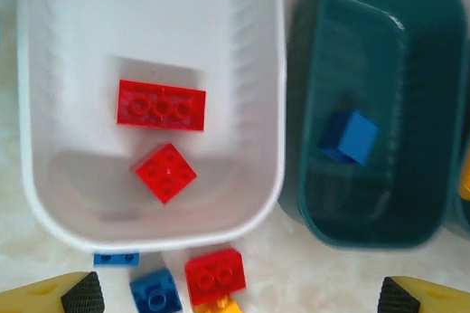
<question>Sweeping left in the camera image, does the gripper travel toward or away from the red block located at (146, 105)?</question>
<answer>Toward</answer>
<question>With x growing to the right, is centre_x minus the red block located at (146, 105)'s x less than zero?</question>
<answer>No</answer>
